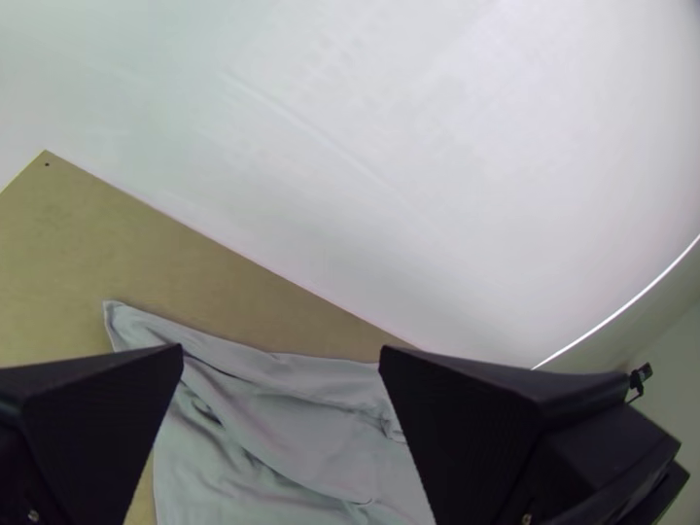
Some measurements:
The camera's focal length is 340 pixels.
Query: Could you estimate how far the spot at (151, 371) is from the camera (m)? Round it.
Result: 0.07 metres or so.
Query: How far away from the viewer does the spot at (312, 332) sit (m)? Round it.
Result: I'd estimate 0.53 metres.
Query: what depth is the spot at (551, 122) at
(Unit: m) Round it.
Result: The depth is 0.42 metres.
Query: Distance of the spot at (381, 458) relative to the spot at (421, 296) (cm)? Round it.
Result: That's roughly 33 centimetres.
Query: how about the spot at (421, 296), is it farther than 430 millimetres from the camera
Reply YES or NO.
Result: YES
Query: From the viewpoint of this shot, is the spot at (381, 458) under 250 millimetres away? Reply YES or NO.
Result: NO
